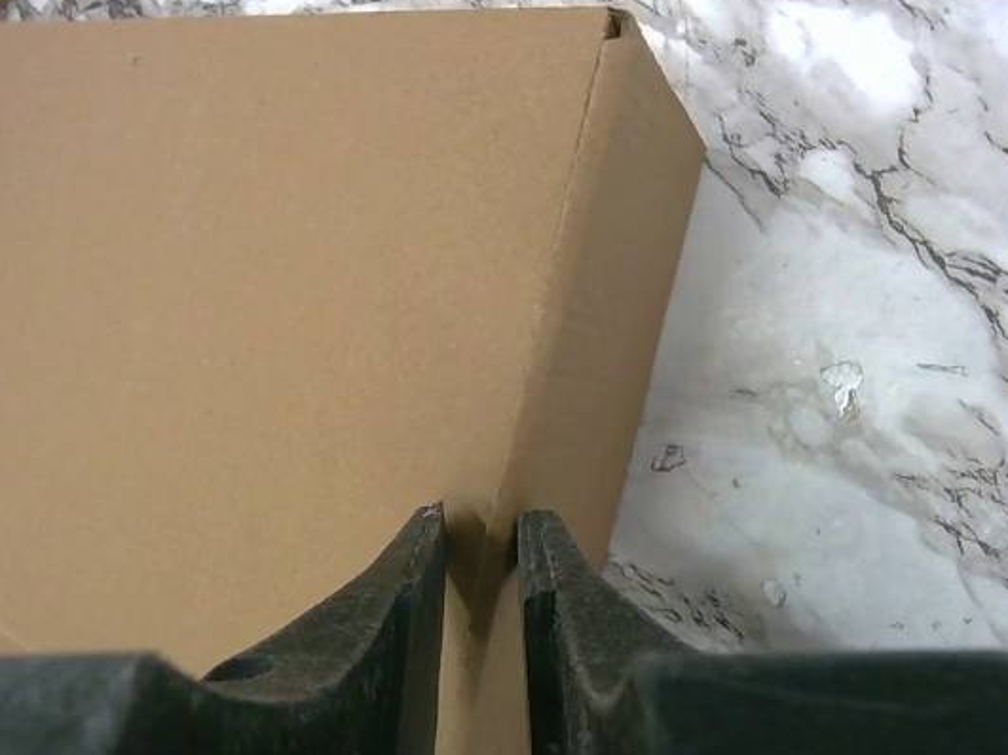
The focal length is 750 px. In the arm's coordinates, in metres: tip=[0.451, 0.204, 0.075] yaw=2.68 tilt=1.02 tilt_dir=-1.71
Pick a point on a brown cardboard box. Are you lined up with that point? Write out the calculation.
Brown cardboard box: at (264, 285)
Going straight down, the gripper lands at: (485, 521)
Error right in the image ≈ -0.058 m
Error up in the image ≈ 0.054 m
Image right, in the arm's axes = (cos(yaw), sin(yaw)) = (cos(2.68), sin(2.68)) = (-0.895, 0.445)
Image up, in the arm's axes = (-sin(yaw), cos(yaw)) = (-0.445, -0.895)
Move = error right × image right + error up × image up = -0.058 × (-0.895, 0.445) + 0.054 × (-0.445, -0.895) = (0.028, -0.074) m
New position = tip + move = (0.451, 0.204) + (0.028, -0.074) = (0.479, 0.130) m
Distance to move = √(0.028² + (-0.074)²) = 0.079 m
Lined up (within 0.02 m)? 0.079 ≥ 0.02, so no
